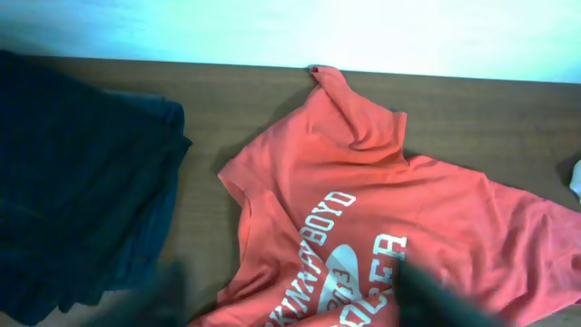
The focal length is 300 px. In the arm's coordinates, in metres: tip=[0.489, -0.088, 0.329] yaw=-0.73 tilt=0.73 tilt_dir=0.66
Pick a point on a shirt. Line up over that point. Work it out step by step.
Shirt: at (363, 209)
Where the gripper would land: (251, 248)
Offset right in the image: about 0.170 m
Offset up in the image: about 0.060 m
Image right, in the arm's axes = (cos(yaw), sin(yaw)) = (cos(-0.73), sin(-0.73)) = (0.745, -0.667)
Image up, in the arm's axes = (-sin(yaw), cos(yaw)) = (0.667, 0.745)
Move = offset right * image right + offset up * image up = 0.170 * (0.745, -0.667) + 0.060 * (0.667, 0.745) = (0.167, -0.069) m
Goal = tip + move = (0.489, -0.088) + (0.167, -0.069) = (0.656, -0.157) m
Length of the move = sqrt(0.167^2 + (-0.069)^2) = 0.181 m
Lined up before the move (within 0.02 m)? 0.181 >= 0.02, so no
